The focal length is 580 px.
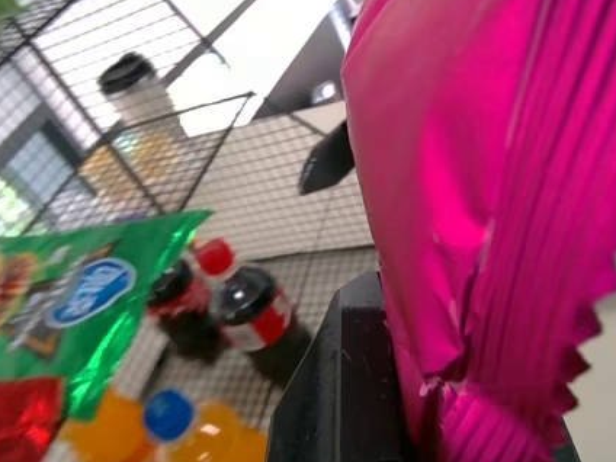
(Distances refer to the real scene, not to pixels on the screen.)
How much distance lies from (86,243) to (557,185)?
370mm

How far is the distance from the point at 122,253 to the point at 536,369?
1.050ft

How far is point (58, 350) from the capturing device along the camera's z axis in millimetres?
292

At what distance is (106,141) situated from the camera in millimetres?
568

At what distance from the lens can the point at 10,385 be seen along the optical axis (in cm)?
26.4

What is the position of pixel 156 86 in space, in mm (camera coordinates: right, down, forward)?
(-207, -198, 801)

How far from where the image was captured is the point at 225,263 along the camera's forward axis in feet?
1.42

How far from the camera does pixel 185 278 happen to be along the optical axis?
1.650ft

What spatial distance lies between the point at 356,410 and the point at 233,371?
0.49m

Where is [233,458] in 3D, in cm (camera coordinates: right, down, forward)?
(-4.7, 14.4, 35.7)

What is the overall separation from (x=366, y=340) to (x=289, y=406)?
0.042ft

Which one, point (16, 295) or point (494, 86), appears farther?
point (16, 295)

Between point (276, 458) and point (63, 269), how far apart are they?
13.24 inches

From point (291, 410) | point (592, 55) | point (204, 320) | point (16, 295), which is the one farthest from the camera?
point (204, 320)

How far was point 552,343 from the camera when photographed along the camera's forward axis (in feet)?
0.17

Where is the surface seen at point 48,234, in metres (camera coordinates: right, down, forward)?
(-0.183, 0.003, 0.414)

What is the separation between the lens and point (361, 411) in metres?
0.06

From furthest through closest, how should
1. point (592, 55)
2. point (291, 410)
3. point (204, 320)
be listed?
point (204, 320), point (291, 410), point (592, 55)

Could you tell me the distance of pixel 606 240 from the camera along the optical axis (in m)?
0.04

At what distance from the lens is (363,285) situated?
0.252ft

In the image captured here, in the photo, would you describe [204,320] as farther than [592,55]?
Yes
